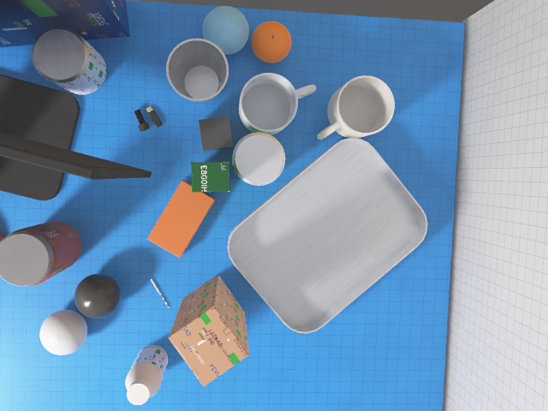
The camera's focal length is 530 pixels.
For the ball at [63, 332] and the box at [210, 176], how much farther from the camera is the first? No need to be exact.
124 millimetres
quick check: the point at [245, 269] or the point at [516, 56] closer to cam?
the point at [516, 56]
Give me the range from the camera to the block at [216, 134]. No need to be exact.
787 millimetres
